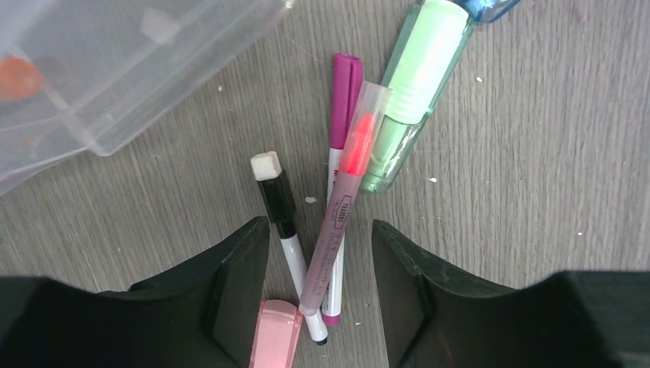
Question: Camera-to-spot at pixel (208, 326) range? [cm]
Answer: 7.1

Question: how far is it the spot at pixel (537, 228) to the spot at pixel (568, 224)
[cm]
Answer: 1.4

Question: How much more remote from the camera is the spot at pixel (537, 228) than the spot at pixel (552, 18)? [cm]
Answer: 2.8

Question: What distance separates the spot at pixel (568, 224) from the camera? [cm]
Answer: 16.2

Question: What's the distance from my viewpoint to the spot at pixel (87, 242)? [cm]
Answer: 19.6

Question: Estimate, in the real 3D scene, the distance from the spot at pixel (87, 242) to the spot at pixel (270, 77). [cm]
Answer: 15.0

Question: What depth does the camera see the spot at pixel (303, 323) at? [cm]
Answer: 19.6

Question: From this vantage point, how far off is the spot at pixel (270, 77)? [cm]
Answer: 15.6

